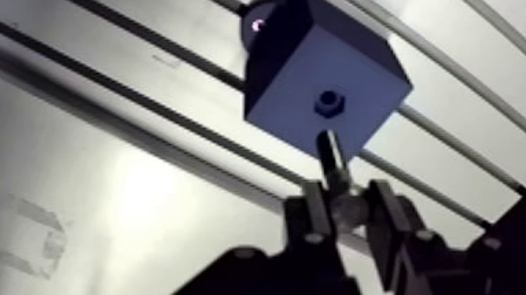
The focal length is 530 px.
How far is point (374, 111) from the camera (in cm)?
31.4
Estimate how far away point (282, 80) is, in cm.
30.2
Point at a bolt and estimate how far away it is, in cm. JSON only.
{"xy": [328, 158], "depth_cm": 19.3}
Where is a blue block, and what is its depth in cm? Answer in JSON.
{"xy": [305, 51], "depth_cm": 29.1}
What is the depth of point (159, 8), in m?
0.348
